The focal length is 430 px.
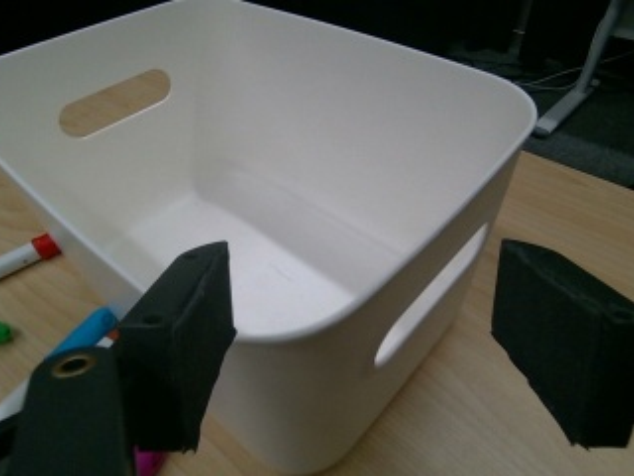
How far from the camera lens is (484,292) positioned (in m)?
0.297

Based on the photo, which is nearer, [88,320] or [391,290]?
[391,290]

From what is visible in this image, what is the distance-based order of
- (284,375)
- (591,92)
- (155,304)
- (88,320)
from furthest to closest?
(591,92), (88,320), (284,375), (155,304)

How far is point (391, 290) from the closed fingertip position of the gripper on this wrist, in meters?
0.026

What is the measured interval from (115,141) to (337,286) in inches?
7.43

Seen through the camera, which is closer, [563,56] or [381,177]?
[381,177]

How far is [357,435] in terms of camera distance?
20.7cm

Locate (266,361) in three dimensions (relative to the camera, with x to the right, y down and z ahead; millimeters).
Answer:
(-12, 29, 102)

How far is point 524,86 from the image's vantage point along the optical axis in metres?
1.769

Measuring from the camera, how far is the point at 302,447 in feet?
0.585

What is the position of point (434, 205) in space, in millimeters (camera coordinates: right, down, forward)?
(74, -20, 269)

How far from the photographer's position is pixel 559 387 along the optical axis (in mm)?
75

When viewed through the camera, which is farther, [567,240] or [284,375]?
[567,240]

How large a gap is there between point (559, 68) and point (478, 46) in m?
0.389

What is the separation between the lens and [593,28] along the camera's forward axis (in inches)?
67.71

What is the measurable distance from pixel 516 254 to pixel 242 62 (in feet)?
0.921

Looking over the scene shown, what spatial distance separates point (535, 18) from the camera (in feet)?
5.813

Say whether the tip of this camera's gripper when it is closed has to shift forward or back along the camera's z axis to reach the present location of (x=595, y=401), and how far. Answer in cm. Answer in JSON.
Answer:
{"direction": "back", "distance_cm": 4.4}

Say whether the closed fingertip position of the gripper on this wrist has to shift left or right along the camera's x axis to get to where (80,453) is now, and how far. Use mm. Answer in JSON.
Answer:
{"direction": "left", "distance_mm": 38}

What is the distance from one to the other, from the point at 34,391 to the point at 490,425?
23.7 cm

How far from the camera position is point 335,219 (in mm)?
338

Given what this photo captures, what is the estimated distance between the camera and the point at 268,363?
10.4 centimetres

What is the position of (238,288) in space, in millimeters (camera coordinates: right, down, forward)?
(-55, 36, 306)

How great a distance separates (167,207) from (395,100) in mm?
208

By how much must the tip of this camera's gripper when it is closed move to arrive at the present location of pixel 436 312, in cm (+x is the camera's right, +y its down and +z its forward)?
(4.8, 3.0, 9.8)

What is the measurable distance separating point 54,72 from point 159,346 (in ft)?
0.865

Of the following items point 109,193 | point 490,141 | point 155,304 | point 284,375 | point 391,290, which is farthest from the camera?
point 109,193
